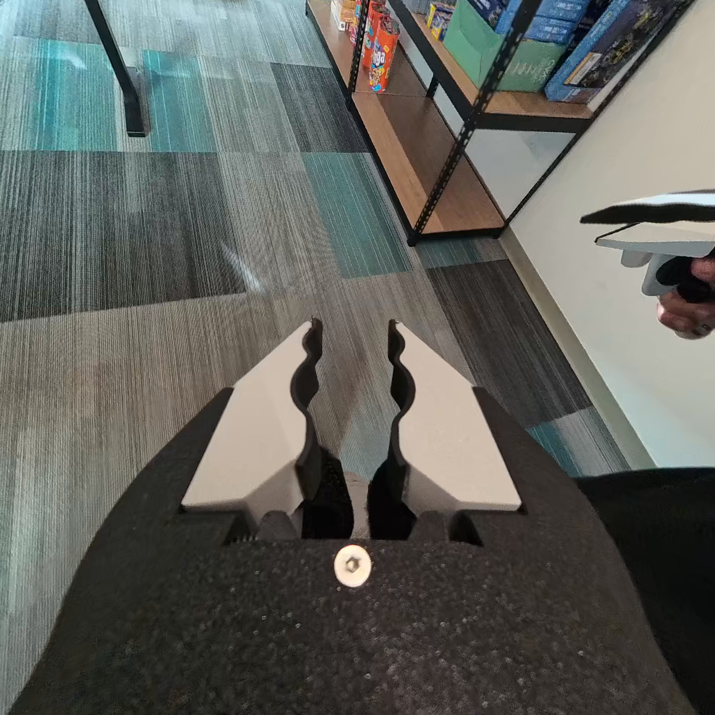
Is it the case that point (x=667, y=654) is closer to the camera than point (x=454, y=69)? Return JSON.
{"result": true}
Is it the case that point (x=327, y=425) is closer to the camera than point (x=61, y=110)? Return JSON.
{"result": true}
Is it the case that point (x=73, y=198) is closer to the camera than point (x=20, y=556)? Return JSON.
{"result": false}
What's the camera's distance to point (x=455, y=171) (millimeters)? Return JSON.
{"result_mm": 1886}
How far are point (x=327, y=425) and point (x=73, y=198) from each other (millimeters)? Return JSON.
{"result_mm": 1533}
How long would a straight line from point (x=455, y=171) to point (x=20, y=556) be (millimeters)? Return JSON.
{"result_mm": 2574}
